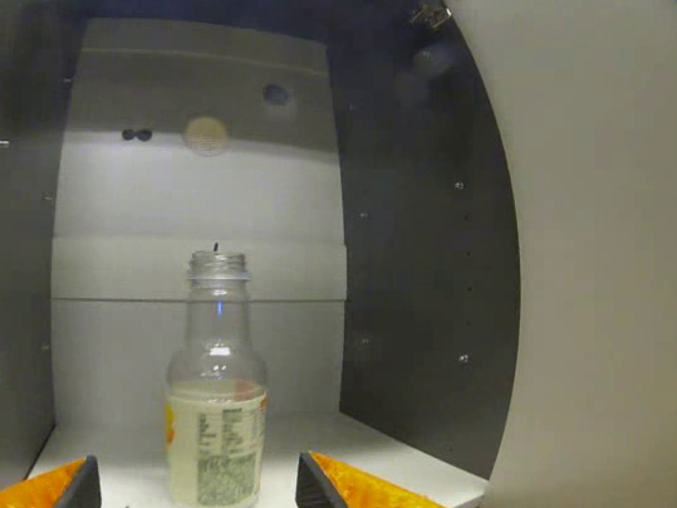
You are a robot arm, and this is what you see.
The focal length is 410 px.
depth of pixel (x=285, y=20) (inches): 19
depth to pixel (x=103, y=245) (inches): 15
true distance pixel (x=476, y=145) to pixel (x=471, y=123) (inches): 1
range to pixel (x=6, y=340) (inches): 8
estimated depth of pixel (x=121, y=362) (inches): 14
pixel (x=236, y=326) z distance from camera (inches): 9
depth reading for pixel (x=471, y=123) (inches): 13
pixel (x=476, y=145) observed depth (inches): 13
